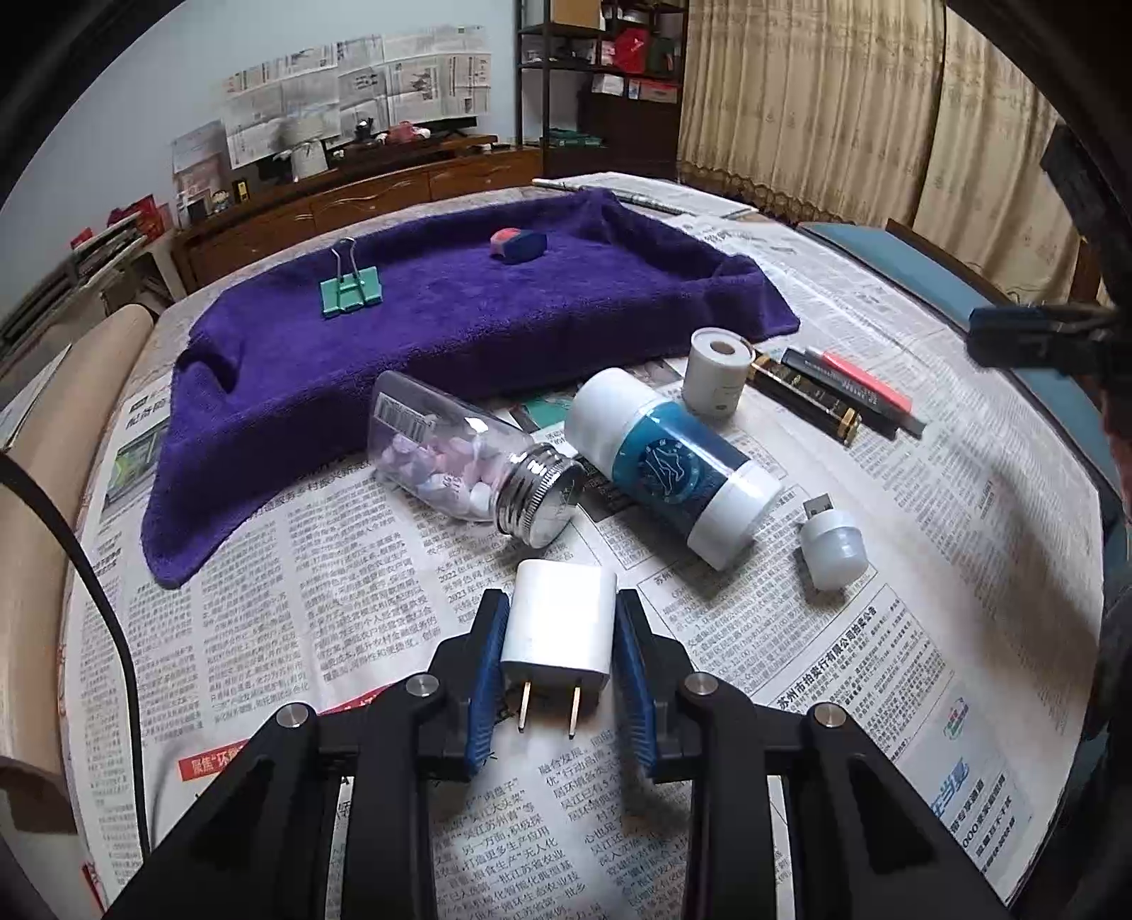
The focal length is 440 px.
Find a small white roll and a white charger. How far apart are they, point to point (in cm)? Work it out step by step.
Small white roll: at (721, 359), depth ≈ 16.8 cm
White charger: at (559, 624), depth ≈ 10.0 cm
Gap across the image ≈ 11.1 cm
Depth gap = 16.8 − 10.0 = 6.8 cm
Straight-line distance = √(gap across the image² + depth gap²) = √(11.1² + 6.8²) = 13.0 cm
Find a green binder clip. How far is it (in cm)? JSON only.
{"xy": [344, 295], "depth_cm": 24.3}
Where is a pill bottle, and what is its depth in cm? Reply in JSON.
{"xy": [442, 449], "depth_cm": 13.5}
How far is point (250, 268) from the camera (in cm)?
36.8
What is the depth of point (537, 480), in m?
0.126
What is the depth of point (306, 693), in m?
0.109
